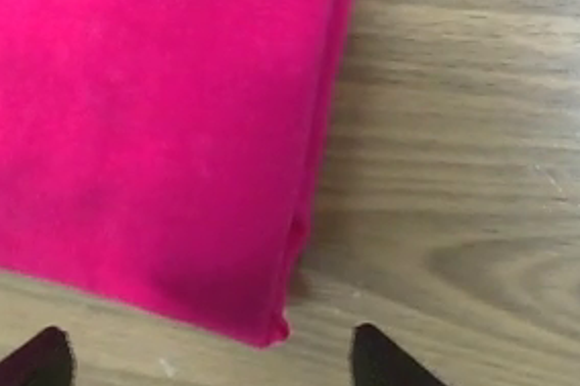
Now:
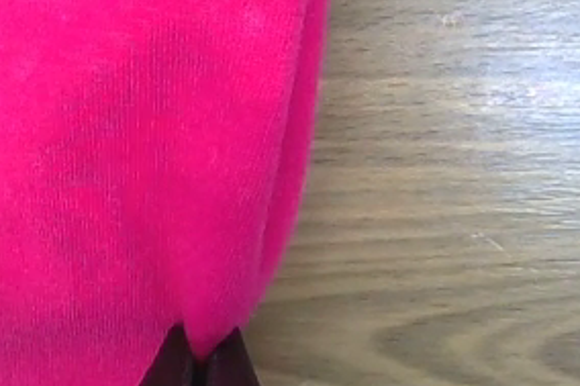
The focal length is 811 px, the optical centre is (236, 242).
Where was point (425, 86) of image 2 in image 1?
[503, 21]
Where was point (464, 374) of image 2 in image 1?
[505, 301]
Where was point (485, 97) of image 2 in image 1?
[556, 36]
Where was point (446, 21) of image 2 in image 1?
out of view
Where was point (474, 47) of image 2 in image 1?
out of view
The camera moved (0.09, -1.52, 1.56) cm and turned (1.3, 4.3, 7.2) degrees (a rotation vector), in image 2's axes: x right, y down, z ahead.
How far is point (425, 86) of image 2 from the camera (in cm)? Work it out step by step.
Match in image 1: (503, 21)
Lens distortion: small
Corrected for the turn = (503, 21) rotated by (-1.3, -4.3, -7.2) degrees = (408, 18)
Disparity in y = 18 − 86 = -68 px
Pixels from centre = 18 − 242 = -224 px
Depth = (focal length × move down − pixels from centre × move ahead) ÷ disparity = (811 × (-1.52) − (-224) × 1.56) ÷ (-68) = (-1232.72 − (-349.44)) ÷ (-68) = -883.28 ÷ (-68) = 13.0 cm
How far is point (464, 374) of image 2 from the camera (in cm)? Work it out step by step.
Match in image 1: (505, 301)
Lens distortion: small
Corrected for the turn = (505, 301) rotated by (-1.3, -4.3, -7.2) degrees = (446, 288)
Disparity in y = 288 − 374 = -86 px
Pixels from centre = 288 − 242 = 46 px
Depth = (focal length × move down − pixels from centre × move ahead) ÷ disparity = (811 × (-1.52) − 46 × 1.56) ÷ (-86) = (-1232.72 − 71.76) ÷ (-86) = -1304.48 ÷ (-86) = 15.2 cm
